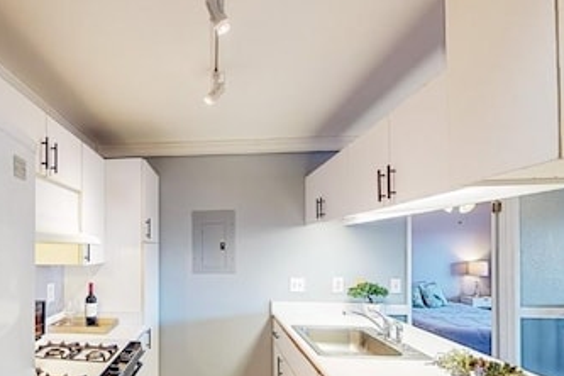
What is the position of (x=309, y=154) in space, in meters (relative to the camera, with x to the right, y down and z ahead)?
(0.24, -0.25, 3.57)

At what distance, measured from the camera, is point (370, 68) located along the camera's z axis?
7.44 ft

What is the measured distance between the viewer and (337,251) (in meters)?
3.41

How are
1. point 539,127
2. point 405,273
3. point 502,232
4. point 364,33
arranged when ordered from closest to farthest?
point 539,127, point 364,33, point 502,232, point 405,273

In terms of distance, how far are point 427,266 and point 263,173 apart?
252 cm

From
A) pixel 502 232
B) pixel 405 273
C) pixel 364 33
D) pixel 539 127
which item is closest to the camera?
pixel 539 127

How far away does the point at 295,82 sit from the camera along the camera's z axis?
8.00 ft

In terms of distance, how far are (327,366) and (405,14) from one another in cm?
151

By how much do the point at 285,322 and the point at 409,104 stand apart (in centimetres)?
170

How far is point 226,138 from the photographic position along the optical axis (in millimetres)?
3480

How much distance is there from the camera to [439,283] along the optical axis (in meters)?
4.73

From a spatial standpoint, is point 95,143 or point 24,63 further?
point 95,143

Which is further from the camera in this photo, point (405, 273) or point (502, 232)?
point (405, 273)

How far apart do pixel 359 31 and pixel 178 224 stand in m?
2.29

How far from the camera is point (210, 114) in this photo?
295cm

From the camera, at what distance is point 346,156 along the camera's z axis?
8.19 feet

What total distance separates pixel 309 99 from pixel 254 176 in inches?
42.3

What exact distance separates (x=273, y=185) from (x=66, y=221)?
1.71m

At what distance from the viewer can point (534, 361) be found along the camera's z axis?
8.01ft

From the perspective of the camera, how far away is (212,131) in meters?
3.32

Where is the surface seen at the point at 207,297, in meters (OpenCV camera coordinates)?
(-0.65, 0.97, 3.42)

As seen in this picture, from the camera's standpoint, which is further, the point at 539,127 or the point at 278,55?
the point at 278,55

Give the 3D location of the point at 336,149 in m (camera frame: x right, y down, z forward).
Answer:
(0.46, -0.29, 3.49)
